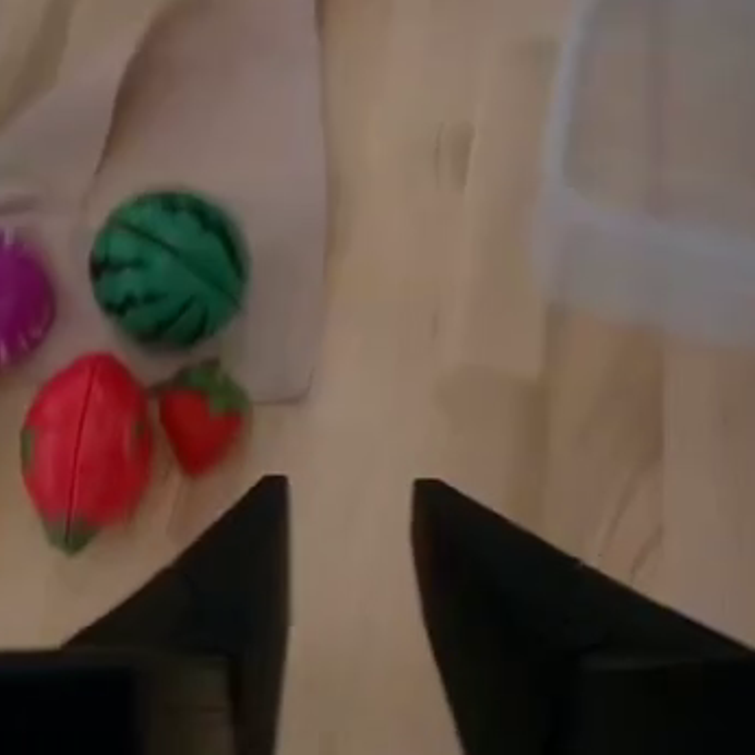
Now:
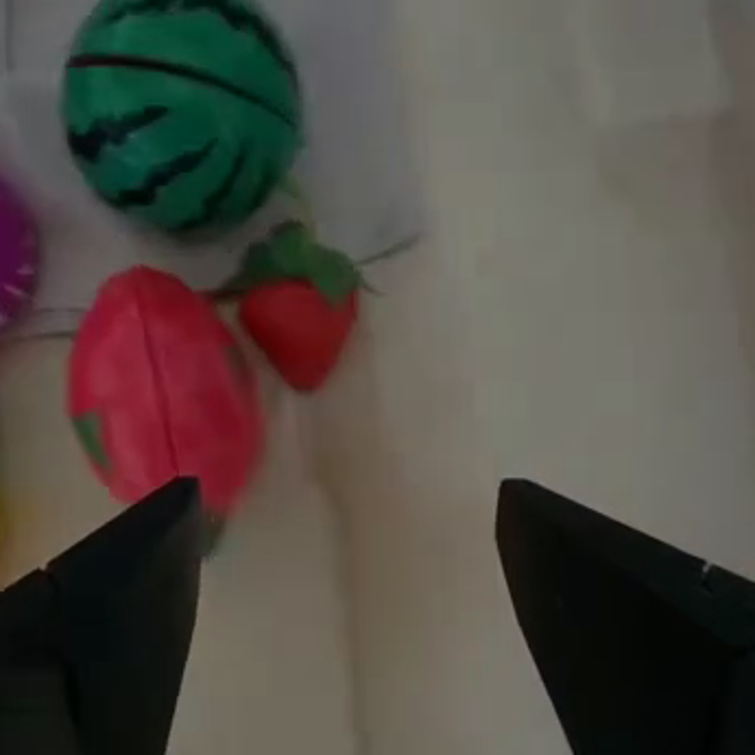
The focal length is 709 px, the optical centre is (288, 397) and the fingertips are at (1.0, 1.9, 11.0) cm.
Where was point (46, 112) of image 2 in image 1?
[86, 242]
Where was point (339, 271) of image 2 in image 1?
[230, 398]
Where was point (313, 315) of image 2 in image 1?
[200, 420]
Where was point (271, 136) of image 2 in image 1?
[210, 299]
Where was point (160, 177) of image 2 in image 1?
[131, 301]
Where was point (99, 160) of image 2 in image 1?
[100, 279]
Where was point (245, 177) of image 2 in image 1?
[187, 318]
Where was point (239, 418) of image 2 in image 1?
[125, 467]
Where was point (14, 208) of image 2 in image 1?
[46, 293]
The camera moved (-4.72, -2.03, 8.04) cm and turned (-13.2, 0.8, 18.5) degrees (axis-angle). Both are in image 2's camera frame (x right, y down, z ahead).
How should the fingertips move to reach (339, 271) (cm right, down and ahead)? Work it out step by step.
Match in image 1: (230, 398)
Lens distortion: small
With the camera's turn undone = (230, 398) rotated by (13.2, -0.8, -18.5) degrees = (195, 255)
Disparity in x = 195 - 339 = -144 px
Pixels from centre = 195 - 288 = -93 px
Depth = (focal length × move right - pixels from centre × move ahead) / disparity = (709 × (-4.72) - (-93) × 8.04) / (-144) = (-3346.48 - (-747.72)) / (-144) = -2598.76 / (-144) = 18.0 cm
Right of the camera = (x - centre x) × depth / focal length = (339 - 288) × 18.0 / 709 = 1.3 cm
Down from the camera = (y - centre y) × depth / focal length = (271 - 397) × 18.0 / 709 = -3.2 cm
Offset = (right, down, depth) - fingertips = (1.3, -3.2, 18.0) - (1.0, 1.9, 11.0) = (0.3, -5.1, 7.0) cm
Between the fingers? no
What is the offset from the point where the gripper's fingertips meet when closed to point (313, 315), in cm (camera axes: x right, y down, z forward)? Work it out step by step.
Match in image 1: (200, 420)
Lens distortion: small
With the camera's turn undone = (200, 420) rotated by (13.2, -0.8, -18.5) degrees = (174, 287)
Disparity in x = 174 - 313 = -139 px
Pixels from centre = 174 - 288 = -114 px
Depth = (focal length × move right - pixels from centre × move ahead) / disparity = (709 × (-4.72) - (-114) × 8.04) / (-139) = (-3346.48 - (-916.56)) / (-139) = -2429.92 / (-139) = 17.5 cm
Right of the camera = (x - centre x) × depth / focal length = (313 - 288) × 17.5 / 709 = 0.6 cm
Down from the camera = (y - centre y) × depth / focal length = (315 - 397) × 17.5 / 709 = -2.0 cm
Offset = (right, down, depth) - fingertips = (0.6, -2.0, 17.5) - (1.0, 1.9, 11.0) = (-0.4, -3.9, 6.5) cm
Between the fingers? no
